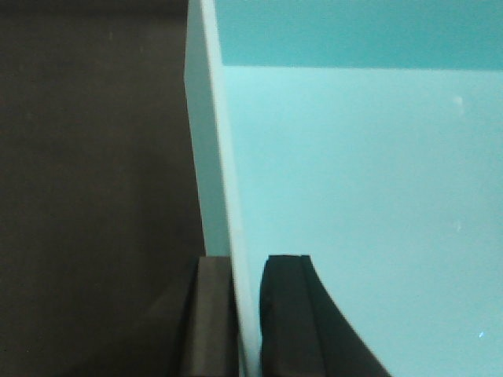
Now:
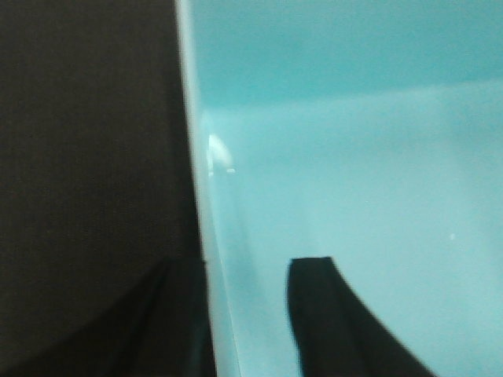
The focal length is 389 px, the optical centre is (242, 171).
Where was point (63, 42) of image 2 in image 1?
[118, 253]
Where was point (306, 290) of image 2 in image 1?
on the gripper
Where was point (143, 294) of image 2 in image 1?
on the gripper
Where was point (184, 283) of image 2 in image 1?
on the gripper
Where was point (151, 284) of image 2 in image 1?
on the gripper
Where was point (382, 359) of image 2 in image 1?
on the gripper
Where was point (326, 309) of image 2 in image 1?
on the gripper
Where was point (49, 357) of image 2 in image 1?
on the gripper
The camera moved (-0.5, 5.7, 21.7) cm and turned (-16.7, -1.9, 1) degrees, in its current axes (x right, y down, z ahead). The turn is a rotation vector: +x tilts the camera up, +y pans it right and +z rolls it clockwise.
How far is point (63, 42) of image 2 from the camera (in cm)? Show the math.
In image 1: (118, 253)
Lens distortion: small
Corrected for the turn = (118, 253) rotated by (16.7, 1.9, -1) degrees = (135, 140)
Shift in y = 140 - 42 = 98 px
Pixels from centre = 140 - 171 = -31 px
Depth = (focal length * move down - pixels from centre * move ahead) / shift = (389 * 5.7 - (-31) * 21.7) / 98 = (2217.3 - (-672.7)) / 98 = 2890 / 98 = 29.5 cm
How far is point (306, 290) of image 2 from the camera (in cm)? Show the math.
In image 1: it moves with the camera, so can't triangulate
Estimated depth: about 8.8 cm
